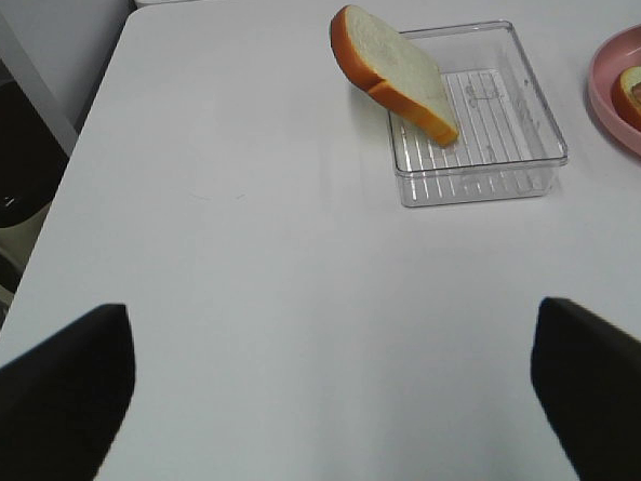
range to the bread at 378,59 from gripper tips ... 14.0in
